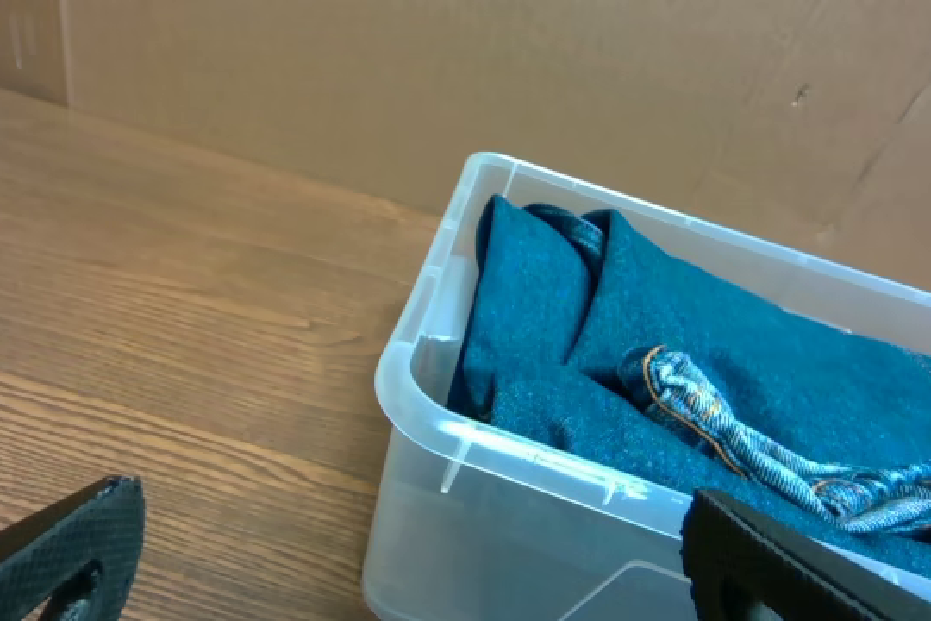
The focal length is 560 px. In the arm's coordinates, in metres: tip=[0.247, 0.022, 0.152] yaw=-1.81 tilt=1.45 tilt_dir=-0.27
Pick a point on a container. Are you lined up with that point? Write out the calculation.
Container: pixel (521, 533)
Spot straight below the gripper: below the picture
Offset right in the picture ≈ 0.056 m
Offset up in the picture ≈ 0.053 m
Picture right, in the arm's axes = (cos(yaw), sin(yaw)) = (cos(-1.81), sin(-1.81)) = (-0.237, -0.972)
Picture up, in the arm's axes = (-sin(yaw), cos(yaw)) = (0.972, -0.237)
Move = offset right × picture right + offset up × picture up = 0.056 × (-0.237, -0.972) + 0.053 × (0.972, -0.237) = (0.038, -0.067) m
Target = tip + move = (0.247, 0.022) + (0.038, -0.067) = (0.285, -0.045) m
Distance to move = √(0.038² + (-0.067)²) = 0.077 m
Lined up (within 0.02 m)? 0.077 ≥ 0.02, so no
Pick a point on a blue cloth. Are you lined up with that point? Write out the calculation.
Blue cloth: pixel (587, 299)
Spot straight below the gripper: below the picture
Offset right in the picture ≈ 0.093 m
Offset up in the picture ≈ 0.159 m
Picture right, in the arm's axes = (cos(yaw), sin(yaw)) = (cos(-1.81), sin(-1.81)) = (-0.237, -0.972)
Picture up, in the arm's axes = (-sin(yaw), cos(yaw)) = (0.972, -0.237)
Move = offset right × picture right + offset up × picture up = 0.093 × (-0.237, -0.972) + 0.159 × (0.972, -0.237) = (0.133, -0.128) m
Target = tip + move = (0.247, 0.022) + (0.133, -0.128) = (0.380, -0.106) m
Distance to move = √(0.133² + (-0.128)²) = 0.185 m
Lined up (within 0.02 m)? 0.185 ≥ 0.02, so no
